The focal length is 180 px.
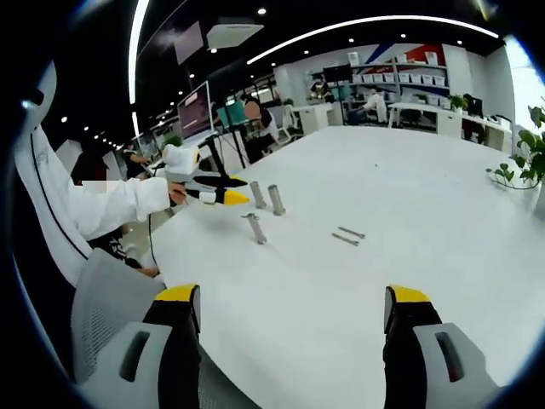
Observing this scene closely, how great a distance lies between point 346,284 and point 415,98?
5110 mm

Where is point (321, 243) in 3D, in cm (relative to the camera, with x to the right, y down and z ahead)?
(6.2, 5.8, 29.4)

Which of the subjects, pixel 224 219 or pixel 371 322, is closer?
pixel 371 322

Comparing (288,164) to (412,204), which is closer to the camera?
(412,204)

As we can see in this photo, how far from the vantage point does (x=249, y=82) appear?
1648mm

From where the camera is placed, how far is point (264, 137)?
2.326 meters

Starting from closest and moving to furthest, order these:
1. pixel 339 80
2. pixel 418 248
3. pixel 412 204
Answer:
pixel 418 248 → pixel 412 204 → pixel 339 80

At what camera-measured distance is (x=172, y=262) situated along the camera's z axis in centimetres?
33.5

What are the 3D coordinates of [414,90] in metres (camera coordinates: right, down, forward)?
(3.253, -2.948, 2.895)

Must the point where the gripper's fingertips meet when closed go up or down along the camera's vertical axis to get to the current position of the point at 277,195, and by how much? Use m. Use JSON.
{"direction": "up", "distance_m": 0.089}

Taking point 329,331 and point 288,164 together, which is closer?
point 329,331

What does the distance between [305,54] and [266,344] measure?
6425 millimetres

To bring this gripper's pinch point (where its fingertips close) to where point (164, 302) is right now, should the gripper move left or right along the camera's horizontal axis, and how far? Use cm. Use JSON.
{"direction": "left", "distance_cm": 9.6}

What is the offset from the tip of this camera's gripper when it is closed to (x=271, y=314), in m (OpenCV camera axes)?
(-0.021, 0.076, 0.081)

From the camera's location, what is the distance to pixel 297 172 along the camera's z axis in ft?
1.833

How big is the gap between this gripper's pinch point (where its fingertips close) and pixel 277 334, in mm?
107

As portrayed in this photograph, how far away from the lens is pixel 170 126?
13.196ft

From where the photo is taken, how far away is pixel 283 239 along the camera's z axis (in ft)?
1.062

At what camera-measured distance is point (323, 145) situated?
755 millimetres

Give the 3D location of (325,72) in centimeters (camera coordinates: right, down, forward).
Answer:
(89.0, -290.3, 299.7)

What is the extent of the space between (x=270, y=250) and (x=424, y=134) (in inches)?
37.92

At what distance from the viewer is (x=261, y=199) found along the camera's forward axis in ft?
1.391

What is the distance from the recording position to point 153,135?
12.172 ft

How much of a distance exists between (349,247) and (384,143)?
1.918ft

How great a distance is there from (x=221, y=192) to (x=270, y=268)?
16.3 cm

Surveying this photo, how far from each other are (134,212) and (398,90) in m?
5.344

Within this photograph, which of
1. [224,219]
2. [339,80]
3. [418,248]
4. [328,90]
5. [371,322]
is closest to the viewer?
[371,322]
